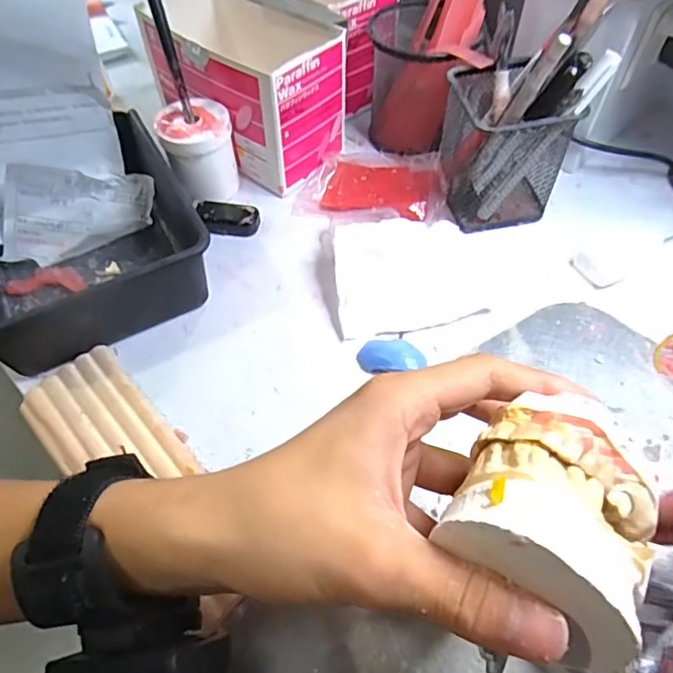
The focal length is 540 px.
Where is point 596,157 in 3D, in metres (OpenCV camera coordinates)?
(0.235, -0.162, 0.484)

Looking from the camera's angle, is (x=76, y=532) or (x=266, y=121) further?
(x=266, y=121)

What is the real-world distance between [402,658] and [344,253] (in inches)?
9.64

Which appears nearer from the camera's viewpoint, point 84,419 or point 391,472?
point 391,472

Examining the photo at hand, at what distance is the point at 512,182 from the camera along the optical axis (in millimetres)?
395

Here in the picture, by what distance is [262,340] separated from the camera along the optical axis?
1.221 feet

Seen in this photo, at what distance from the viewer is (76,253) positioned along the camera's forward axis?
0.410 m

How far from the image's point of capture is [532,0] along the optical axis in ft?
1.325

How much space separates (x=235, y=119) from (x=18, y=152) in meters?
0.164

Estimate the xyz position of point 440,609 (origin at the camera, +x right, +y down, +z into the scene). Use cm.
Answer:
(3.0, 7.8, 15.3)

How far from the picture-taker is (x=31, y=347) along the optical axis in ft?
1.102

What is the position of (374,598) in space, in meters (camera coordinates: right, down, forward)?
(0.011, 0.075, 0.153)

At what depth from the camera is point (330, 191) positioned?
0.451 meters

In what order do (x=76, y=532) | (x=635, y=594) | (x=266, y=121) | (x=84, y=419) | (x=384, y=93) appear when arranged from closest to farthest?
(x=635, y=594) → (x=76, y=532) → (x=84, y=419) → (x=266, y=121) → (x=384, y=93)

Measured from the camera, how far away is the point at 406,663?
0.260 m

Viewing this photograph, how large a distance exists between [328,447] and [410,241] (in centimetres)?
24.2

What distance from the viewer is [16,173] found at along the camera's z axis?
380mm

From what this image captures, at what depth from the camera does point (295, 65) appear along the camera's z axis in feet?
1.248

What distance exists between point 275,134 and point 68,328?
20.3 cm

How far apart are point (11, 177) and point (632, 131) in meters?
0.532

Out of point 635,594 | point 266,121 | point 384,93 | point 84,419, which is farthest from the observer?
point 384,93
